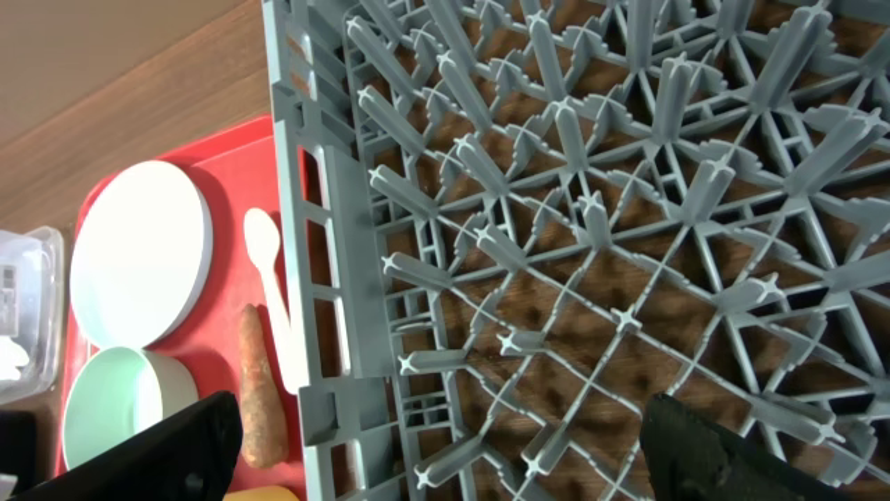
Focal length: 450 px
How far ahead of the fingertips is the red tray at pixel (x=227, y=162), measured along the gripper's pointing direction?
roughly 344 mm

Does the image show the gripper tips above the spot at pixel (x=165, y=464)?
yes

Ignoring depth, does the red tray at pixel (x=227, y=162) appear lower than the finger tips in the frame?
no

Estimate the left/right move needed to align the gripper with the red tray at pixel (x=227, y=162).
left: 202 mm

